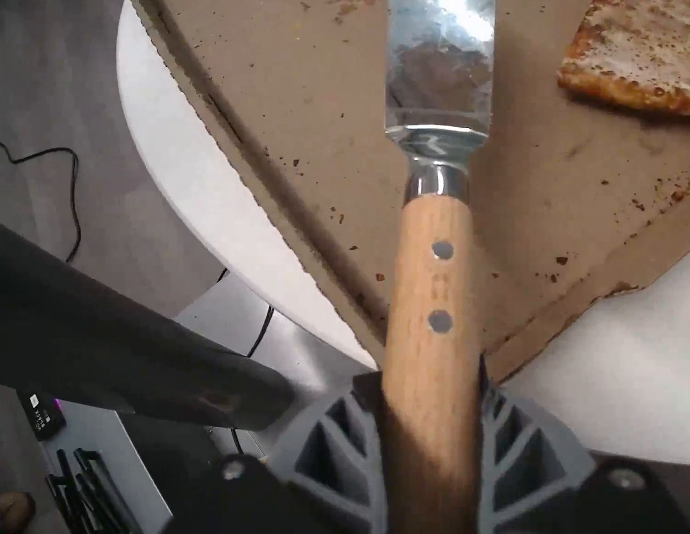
The metal spatula at (439, 31) or the pizza slice at (668, 50): which one is farther away from the camera?
Out of the metal spatula at (439, 31) and the pizza slice at (668, 50), the one further from the camera is the pizza slice.
From this vantage point, how far off is the spot at (355, 34)? Round it.
Measured from the camera, the spot at (355, 34) is 11 in away.
how far is the pizza slice at (668, 50) from the spot at (577, 258) in real life
Round it.
Straight-line distance, the spot at (577, 258) to the pizza slice at (668, 50): 6 in.
Distance of the spot at (577, 258) from the lens? Round it.
In camera coordinates, the spot at (577, 258) has a depth of 8 in.
Tell me the depth offset from the spot at (345, 36) to the spot at (50, 306). Round it.
The spot at (50, 306) is more remote from the camera than the spot at (345, 36) by 3 in.
